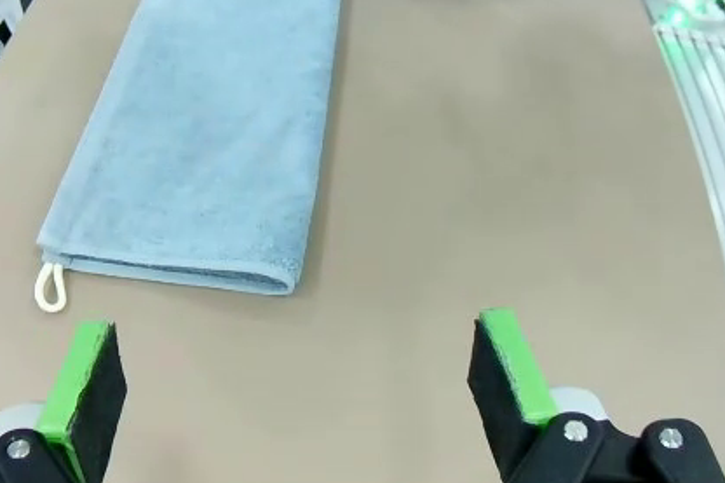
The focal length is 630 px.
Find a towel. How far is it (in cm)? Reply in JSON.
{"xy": [204, 136], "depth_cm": 45.5}
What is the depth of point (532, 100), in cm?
49.0
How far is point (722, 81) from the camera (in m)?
0.72
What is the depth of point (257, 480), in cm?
31.7
